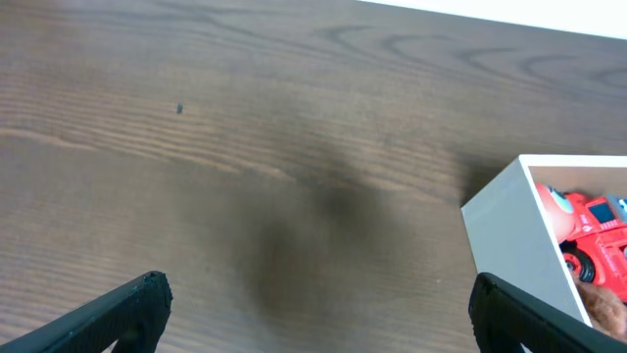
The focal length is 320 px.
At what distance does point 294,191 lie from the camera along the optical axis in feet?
1.101

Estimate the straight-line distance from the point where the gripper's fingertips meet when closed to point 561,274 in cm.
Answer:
19.9

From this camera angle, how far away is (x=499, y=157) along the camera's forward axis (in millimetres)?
376

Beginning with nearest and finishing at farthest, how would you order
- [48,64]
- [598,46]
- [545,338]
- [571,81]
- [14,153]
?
[545,338]
[14,153]
[48,64]
[571,81]
[598,46]

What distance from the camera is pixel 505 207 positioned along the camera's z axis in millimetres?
265

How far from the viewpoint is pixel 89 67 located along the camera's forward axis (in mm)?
405

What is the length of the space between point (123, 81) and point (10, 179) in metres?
0.160

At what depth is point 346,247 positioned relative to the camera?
31.0 centimetres

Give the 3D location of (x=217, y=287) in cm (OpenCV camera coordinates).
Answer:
(-8.9, 9.9, 28.3)

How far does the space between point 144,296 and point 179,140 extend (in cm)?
30.2

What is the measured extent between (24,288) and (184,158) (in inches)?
6.94

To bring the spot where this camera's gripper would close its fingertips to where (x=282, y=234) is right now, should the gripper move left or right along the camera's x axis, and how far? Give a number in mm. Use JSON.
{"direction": "left", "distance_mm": 32}

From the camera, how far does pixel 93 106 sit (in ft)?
1.225

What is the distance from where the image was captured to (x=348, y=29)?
1.556 feet

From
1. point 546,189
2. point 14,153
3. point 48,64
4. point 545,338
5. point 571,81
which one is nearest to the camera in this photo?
point 545,338

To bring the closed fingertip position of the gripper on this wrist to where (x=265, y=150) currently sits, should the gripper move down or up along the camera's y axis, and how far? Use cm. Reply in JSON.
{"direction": "up", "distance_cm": 6.4}

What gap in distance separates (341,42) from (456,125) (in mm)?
199

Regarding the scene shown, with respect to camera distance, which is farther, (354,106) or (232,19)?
(232,19)

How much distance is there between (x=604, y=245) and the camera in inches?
10.18

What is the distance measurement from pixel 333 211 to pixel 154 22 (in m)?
0.384

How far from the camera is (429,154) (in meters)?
0.371

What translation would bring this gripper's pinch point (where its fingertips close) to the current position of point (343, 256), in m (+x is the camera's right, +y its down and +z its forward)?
(0.027, 0.042, 0.210)

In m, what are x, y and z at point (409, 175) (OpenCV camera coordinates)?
(0.103, -0.003, 0.355)

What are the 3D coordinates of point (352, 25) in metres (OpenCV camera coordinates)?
(0.054, -0.231, 0.480)

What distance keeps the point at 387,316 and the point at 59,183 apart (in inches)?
13.72

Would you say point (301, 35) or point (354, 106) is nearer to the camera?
point (354, 106)

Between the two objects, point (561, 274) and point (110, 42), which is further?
point (110, 42)
